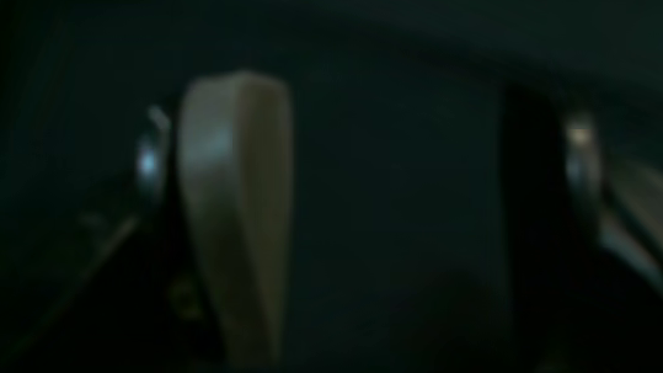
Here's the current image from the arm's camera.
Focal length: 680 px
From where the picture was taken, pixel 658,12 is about 7 in away.
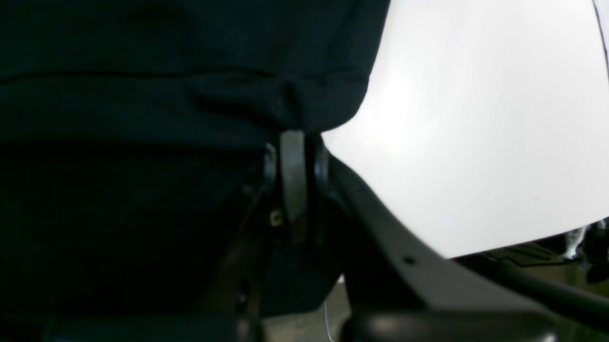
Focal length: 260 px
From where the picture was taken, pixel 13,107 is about 4 in away.
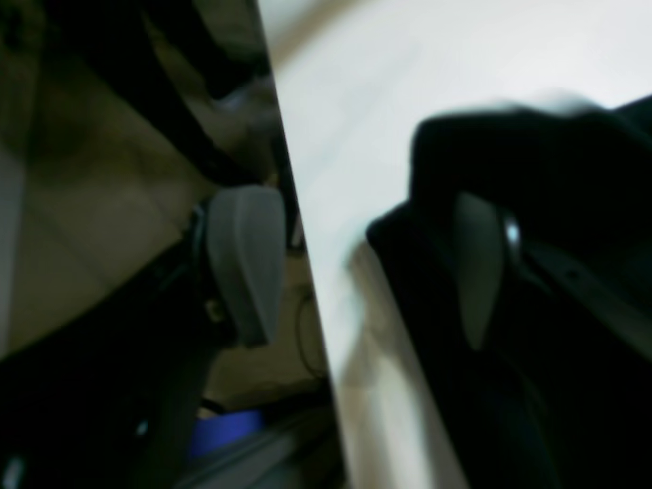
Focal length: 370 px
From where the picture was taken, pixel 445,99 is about 8 in away.
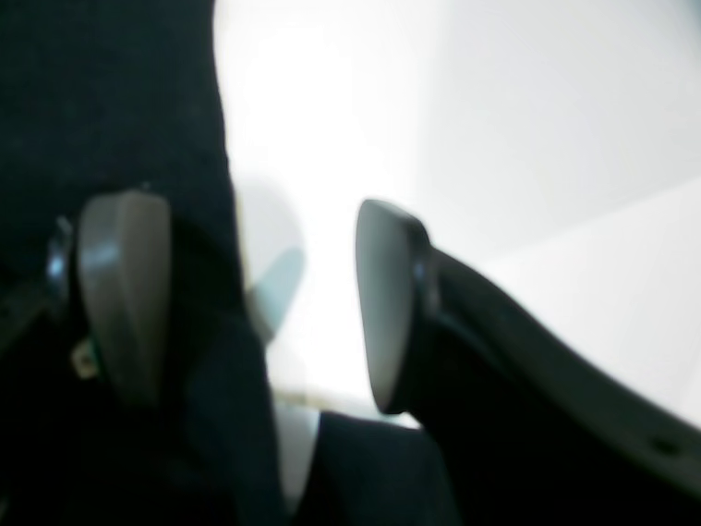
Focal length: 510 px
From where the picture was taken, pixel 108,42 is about 4 in away.
